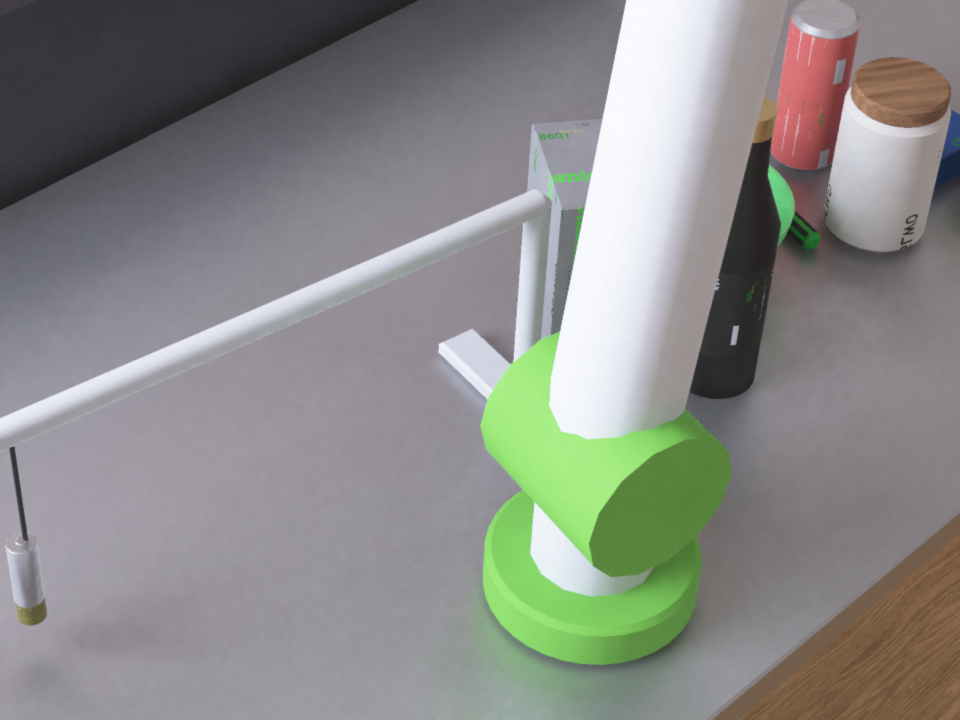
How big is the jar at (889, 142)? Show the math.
Real size: about 14.7 cm
Edges: (865, 250), (908, 59)
Apparent size = sqrt((908 - 865)^2 + (250 - 59)^2) = 196 px
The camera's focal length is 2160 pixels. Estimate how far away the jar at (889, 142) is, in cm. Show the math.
Distance = focal length * real size / apparent size = 2160 * 14.7 / 196 = 162.0 cm
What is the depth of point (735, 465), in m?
1.477
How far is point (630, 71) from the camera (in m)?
1.117
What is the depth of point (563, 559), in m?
1.325
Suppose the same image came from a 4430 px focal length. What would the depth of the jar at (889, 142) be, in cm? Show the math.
Distance = focal length * real size / apparent size = 4430 * 14.7 / 196 = 332.2 cm
